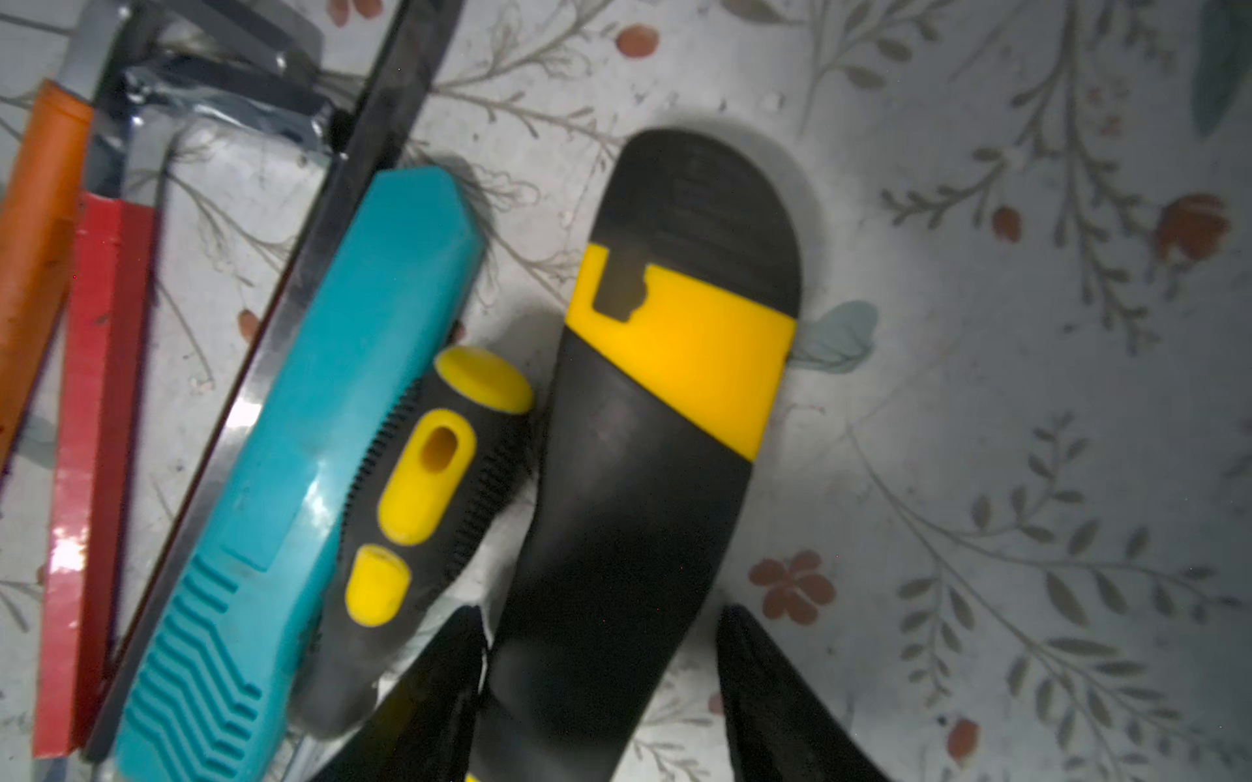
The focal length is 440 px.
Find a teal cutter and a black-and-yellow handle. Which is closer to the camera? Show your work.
Teal cutter: at (202, 728), depth ~ 9.7 cm
Black-and-yellow handle: at (437, 476), depth ~ 7.3 cm
Depths: 7.3 < 9.7
Closer to the camera: black-and-yellow handle
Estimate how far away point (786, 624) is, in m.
0.095
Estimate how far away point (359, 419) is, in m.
0.087
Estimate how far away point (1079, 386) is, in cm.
8.3
